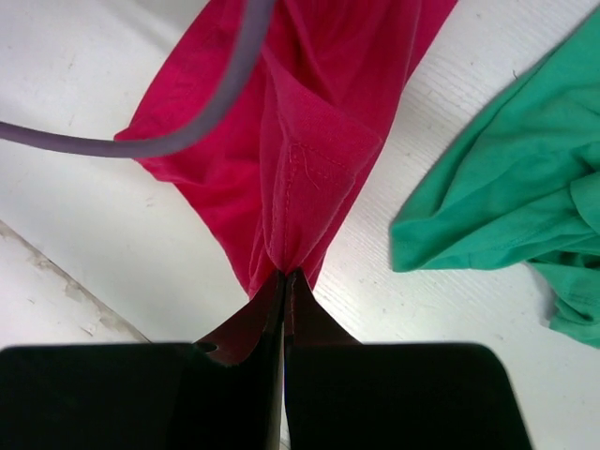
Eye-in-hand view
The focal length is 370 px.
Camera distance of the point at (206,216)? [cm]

27.0 cm

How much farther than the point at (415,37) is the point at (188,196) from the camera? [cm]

4.6 cm

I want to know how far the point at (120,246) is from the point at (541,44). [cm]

32.4 cm

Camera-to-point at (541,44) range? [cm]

22.3 cm

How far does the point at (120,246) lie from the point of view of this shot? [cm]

29.3 cm

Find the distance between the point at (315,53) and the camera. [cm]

22.7 cm

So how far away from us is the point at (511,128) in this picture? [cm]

22.3 cm

